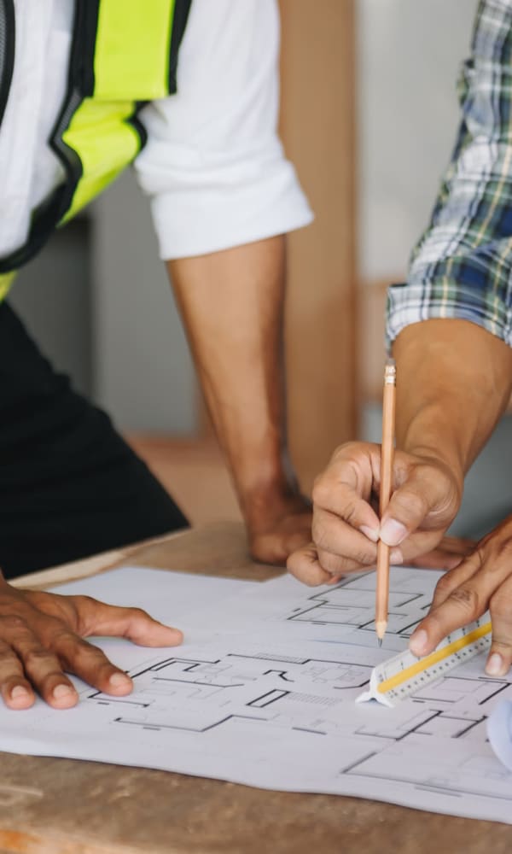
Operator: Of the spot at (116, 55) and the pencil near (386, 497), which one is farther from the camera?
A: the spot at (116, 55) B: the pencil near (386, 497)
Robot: A: the spot at (116, 55)
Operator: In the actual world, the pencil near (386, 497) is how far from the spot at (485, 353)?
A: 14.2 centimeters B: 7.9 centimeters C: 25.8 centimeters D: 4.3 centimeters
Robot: C: 25.8 centimeters
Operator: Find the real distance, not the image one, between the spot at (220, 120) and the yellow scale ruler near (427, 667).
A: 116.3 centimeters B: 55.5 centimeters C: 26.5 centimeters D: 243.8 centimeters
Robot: B: 55.5 centimeters
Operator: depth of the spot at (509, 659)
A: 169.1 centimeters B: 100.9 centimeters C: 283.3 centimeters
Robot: B: 100.9 centimeters
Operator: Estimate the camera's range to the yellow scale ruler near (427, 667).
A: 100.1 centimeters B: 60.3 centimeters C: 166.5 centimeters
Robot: A: 100.1 centimeters
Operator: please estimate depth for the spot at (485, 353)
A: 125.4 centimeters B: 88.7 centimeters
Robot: A: 125.4 centimeters
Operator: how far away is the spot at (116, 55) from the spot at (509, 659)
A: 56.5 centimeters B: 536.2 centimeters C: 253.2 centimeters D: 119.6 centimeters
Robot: A: 56.5 centimeters
